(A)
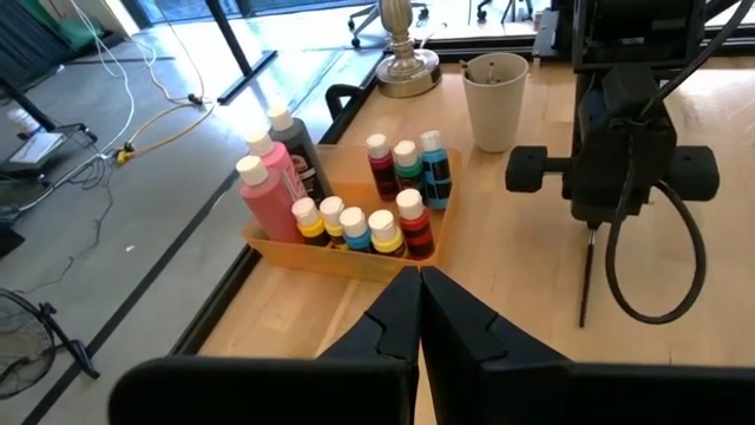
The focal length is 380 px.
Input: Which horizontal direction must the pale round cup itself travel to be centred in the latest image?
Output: Left
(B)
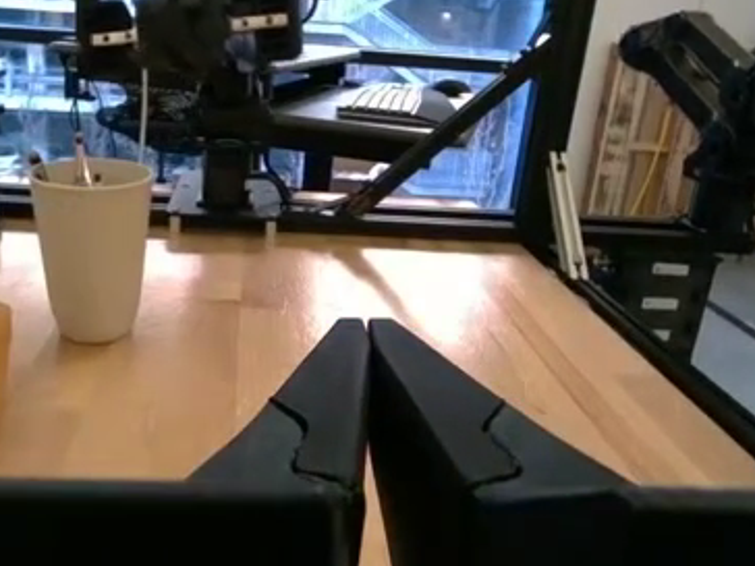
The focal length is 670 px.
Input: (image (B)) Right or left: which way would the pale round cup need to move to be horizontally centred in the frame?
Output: Right
